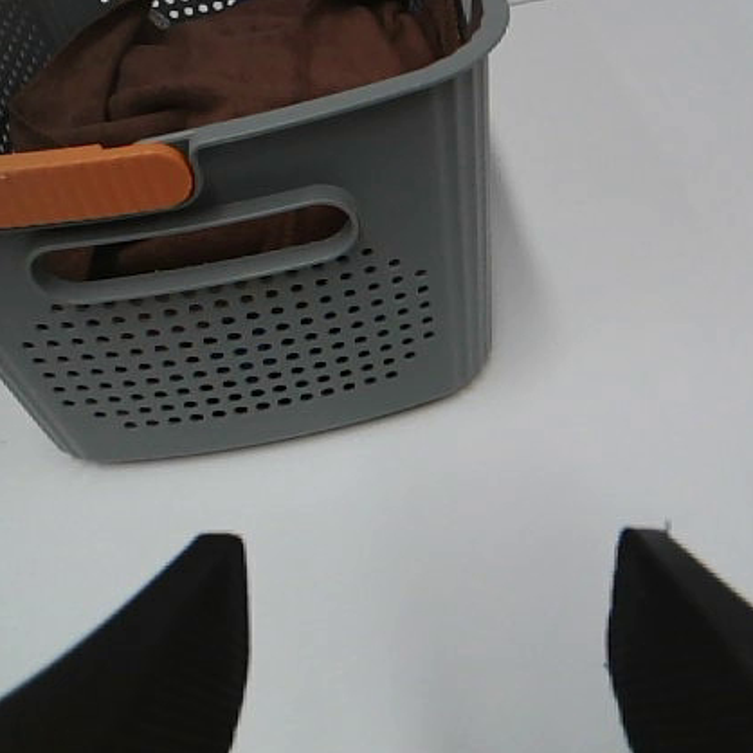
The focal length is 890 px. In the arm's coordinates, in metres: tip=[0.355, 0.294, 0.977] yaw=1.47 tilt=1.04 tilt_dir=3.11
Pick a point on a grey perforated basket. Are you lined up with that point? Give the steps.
Grey perforated basket: at (265, 337)
Going straight down, the gripper lands: below the image
Gap right in the image ≈ -0.083 m
Gap up in the image ≈ 0.192 m
Image right, in the arm's axes = (cos(yaw), sin(yaw)) = (cos(1.47), sin(1.47)) = (0.101, 0.995)
Image up, in the arm's axes = (-sin(yaw), cos(yaw)) = (-0.995, 0.101)
Move = gap right × image right + gap up × image up = -0.083 × (0.101, 0.995) + 0.192 × (-0.995, 0.101) = (-0.199, -0.063) m
Target = tip + move = (0.355, 0.294) + (-0.199, -0.063) = (0.156, 0.231) m
Distance to move = √((-0.199)² + (-0.063)²) = 0.209 m
Lined up (within 0.02 m)? 0.209 ≥ 0.02, so no
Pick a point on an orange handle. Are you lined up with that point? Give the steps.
Orange handle: at (15, 188)
Going straight down, the gripper lands: below the image
Gap right in the image ≈ -0.138 m
Gap up in the image ≈ 0.175 m
Image right, in the arm's axes = (cos(yaw), sin(yaw)) = (cos(1.47), sin(1.47)) = (0.101, 0.995)
Image up, in the arm's axes = (-sin(yaw), cos(yaw)) = (-0.995, 0.101)
Move = gap right × image right + gap up × image up = -0.138 × (0.101, 0.995) + 0.175 × (-0.995, 0.101) = (-0.188, -0.120) m
Target = tip + move = (0.355, 0.294) + (-0.188, -0.120) = (0.167, 0.174) m
Distance to move = √((-0.188)² + (-0.120)²) = 0.223 m
Lined up (within 0.02 m)? 0.223 ≥ 0.02, so no
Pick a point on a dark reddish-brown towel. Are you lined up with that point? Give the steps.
Dark reddish-brown towel: at (240, 67)
Going straight down, the gripper lands: below the image
Gap right in the image ≈ -0.102 m
Gap up in the image ≈ 0.336 m
Image right, in the arm's axes = (cos(yaw), sin(yaw)) = (cos(1.47), sin(1.47)) = (0.101, 0.995)
Image up, in the arm's axes = (-sin(yaw), cos(yaw)) = (-0.995, 0.101)
Move = gap right × image right + gap up × image up = -0.102 × (0.101, 0.995) + 0.336 × (-0.995, 0.101) = (-0.345, -0.068) m
Target = tip + move = (0.355, 0.294) + (-0.345, -0.068) = (0.010, 0.226) m
Distance to move = √((-0.345)² + (-0.068)²) = 0.352 m
Lined up (within 0.02 m)? 0.352 ≥ 0.02, so no
